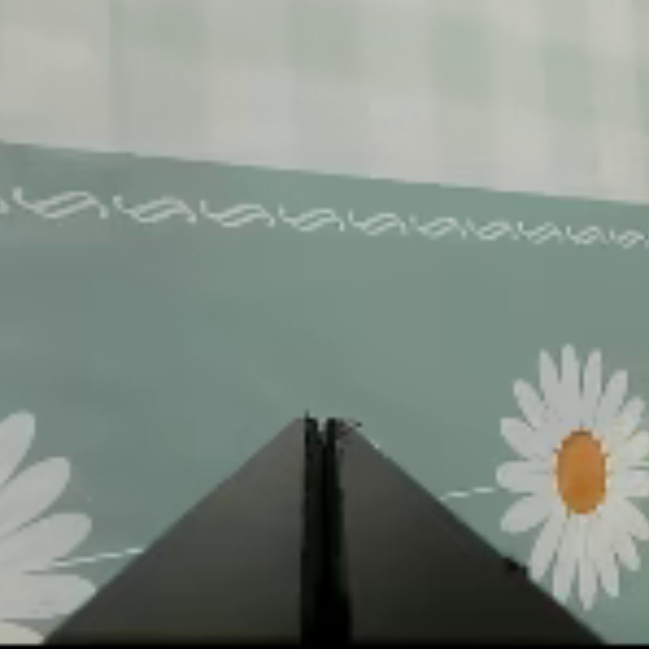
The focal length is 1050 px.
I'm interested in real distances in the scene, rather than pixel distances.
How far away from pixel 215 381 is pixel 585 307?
21.6 centimetres

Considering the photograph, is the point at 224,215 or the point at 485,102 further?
the point at 485,102

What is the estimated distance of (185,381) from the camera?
14.08 inches

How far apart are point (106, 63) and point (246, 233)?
77 millimetres

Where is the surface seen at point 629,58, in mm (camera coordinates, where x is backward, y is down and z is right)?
(-549, -141, 162)

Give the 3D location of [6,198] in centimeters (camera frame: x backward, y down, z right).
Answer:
(-32.4, -3.9, -9.8)

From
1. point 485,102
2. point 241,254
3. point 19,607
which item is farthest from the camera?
point 485,102

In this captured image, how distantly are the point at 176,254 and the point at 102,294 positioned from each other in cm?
3.2

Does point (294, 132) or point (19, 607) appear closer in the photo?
point (19, 607)

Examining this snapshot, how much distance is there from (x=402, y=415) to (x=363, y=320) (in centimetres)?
4.2

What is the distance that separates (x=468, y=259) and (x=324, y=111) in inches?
3.72

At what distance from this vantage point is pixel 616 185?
52.9cm

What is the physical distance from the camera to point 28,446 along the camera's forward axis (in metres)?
0.32

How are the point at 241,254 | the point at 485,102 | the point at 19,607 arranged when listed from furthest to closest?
the point at 485,102 > the point at 241,254 > the point at 19,607

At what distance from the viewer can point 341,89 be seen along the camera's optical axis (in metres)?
0.42

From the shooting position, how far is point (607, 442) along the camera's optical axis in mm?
502

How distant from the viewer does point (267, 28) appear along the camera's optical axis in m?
0.40

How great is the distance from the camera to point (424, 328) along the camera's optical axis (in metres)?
0.43

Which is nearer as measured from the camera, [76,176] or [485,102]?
[76,176]

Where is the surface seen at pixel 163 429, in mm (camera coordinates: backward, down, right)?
(-350, 35, -54)

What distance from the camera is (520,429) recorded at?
0.46 m

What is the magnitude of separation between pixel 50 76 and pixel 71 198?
4.0 centimetres

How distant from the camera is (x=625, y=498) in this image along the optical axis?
1.657 feet
